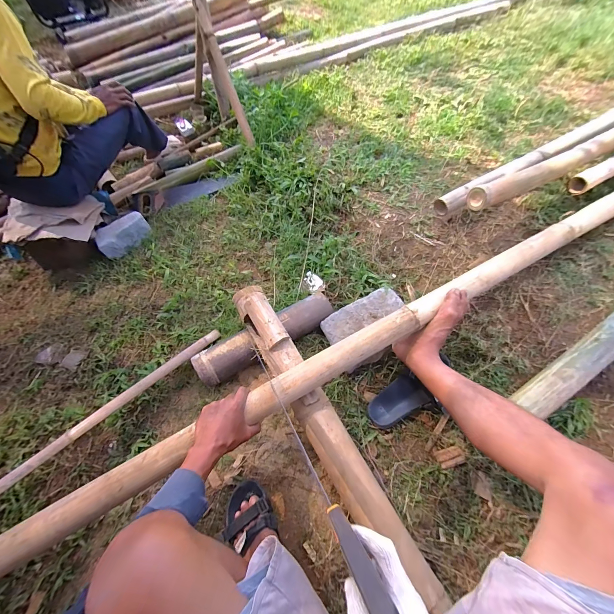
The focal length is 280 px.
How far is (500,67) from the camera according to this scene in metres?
1.560

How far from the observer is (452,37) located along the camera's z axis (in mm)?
1801

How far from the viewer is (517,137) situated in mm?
1220

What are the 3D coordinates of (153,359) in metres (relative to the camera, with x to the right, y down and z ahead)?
(-0.497, 0.171, 0.906)

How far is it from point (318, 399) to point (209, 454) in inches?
10.33

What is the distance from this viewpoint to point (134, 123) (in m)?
1.119

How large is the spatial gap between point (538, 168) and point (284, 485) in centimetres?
113.1

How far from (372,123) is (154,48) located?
1635 mm

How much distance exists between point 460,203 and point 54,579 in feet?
4.739

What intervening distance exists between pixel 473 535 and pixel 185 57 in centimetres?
277.0

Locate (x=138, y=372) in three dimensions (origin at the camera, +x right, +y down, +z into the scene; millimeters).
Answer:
(-524, 203, 870)

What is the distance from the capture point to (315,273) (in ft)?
3.364

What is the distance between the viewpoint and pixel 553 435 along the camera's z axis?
1.492 feet

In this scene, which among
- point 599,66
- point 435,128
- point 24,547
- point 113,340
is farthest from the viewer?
point 599,66

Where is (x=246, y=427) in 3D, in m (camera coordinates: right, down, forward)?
(-0.125, 0.248, 0.575)

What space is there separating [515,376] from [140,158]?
1904 mm

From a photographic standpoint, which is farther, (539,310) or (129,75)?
(129,75)

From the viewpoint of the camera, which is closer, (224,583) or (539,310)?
(224,583)

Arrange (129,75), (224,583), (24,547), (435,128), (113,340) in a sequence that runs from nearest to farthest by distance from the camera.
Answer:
1. (224,583)
2. (24,547)
3. (113,340)
4. (435,128)
5. (129,75)

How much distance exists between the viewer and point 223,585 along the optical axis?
0.340 m

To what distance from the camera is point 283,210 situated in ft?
3.841

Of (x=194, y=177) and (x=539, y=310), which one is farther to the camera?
(x=194, y=177)

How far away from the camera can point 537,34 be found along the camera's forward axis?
170.6 cm
